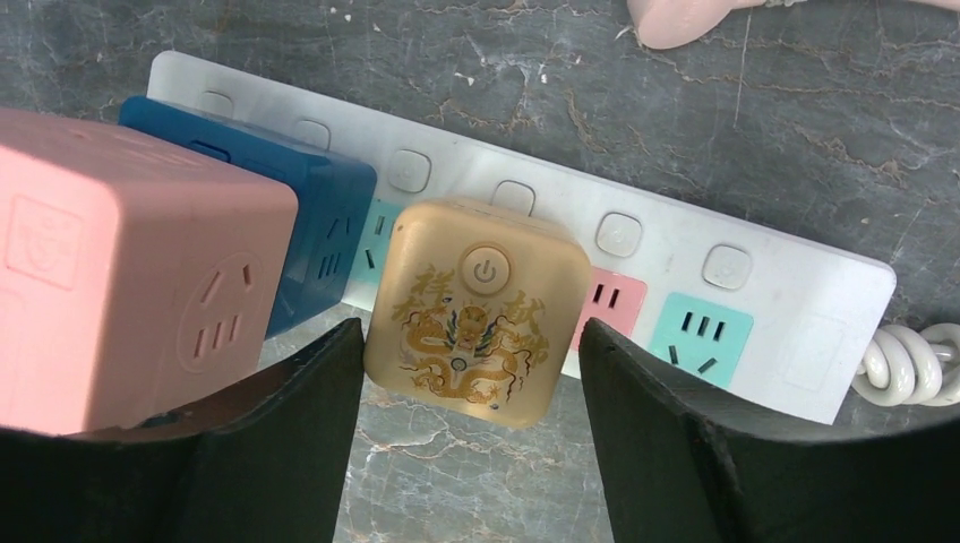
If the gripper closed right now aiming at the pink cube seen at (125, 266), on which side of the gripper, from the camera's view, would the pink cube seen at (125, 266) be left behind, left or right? left
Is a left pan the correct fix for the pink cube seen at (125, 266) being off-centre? yes
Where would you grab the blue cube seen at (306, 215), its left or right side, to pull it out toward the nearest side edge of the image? left
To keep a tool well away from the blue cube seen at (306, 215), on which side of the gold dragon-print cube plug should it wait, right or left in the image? right
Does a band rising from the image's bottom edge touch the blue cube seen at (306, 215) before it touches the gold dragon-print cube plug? no
